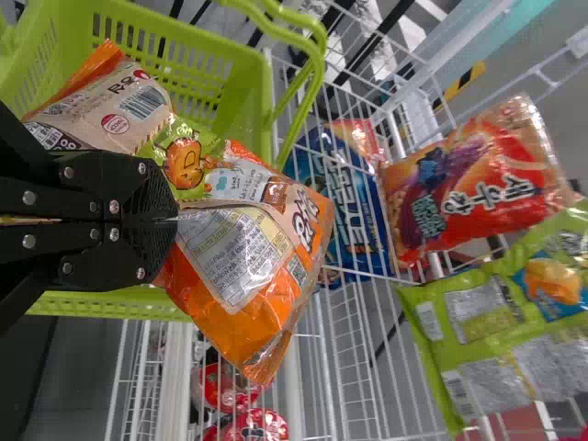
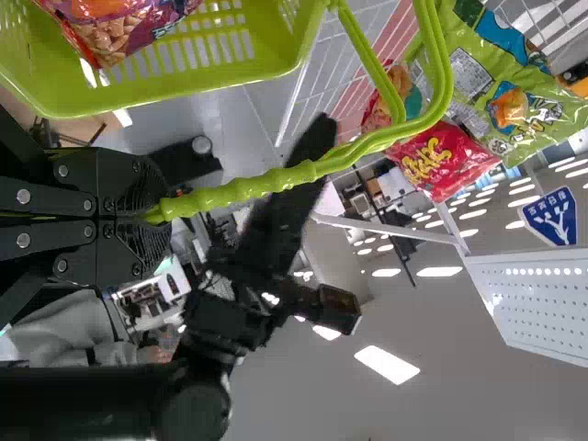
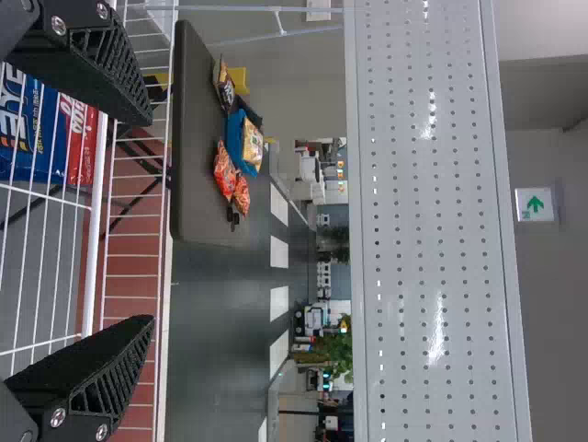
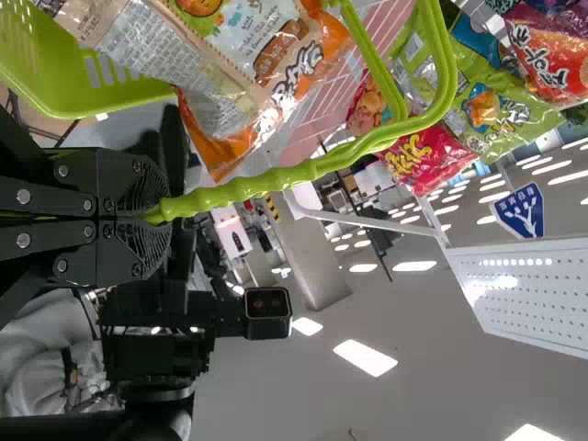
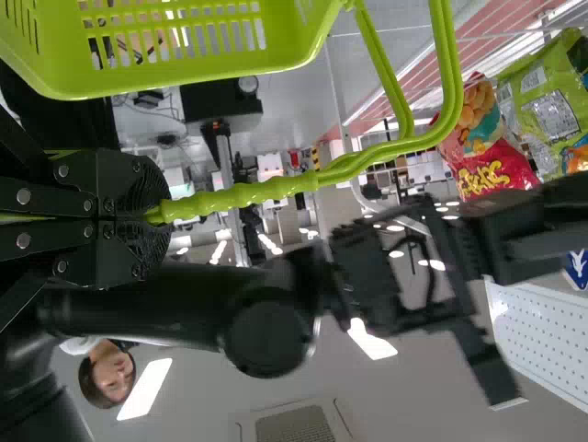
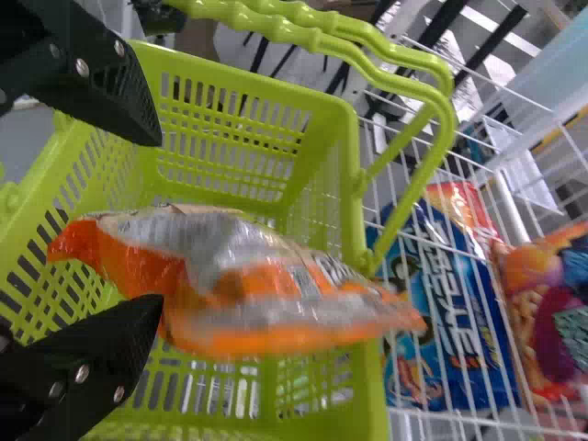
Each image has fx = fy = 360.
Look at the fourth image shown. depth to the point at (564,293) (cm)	48
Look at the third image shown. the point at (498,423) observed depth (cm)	37
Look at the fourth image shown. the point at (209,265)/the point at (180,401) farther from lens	point at (209,265)
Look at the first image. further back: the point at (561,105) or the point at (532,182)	point at (561,105)
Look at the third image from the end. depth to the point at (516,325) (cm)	59
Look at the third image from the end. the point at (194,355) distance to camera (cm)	34
